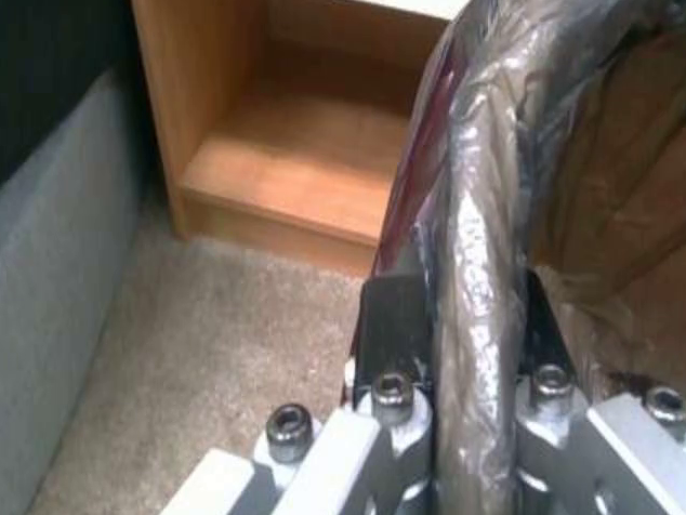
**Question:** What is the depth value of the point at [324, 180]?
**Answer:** About 661 mm

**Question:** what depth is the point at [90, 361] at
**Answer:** About 581 mm

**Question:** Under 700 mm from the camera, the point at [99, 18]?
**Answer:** Yes

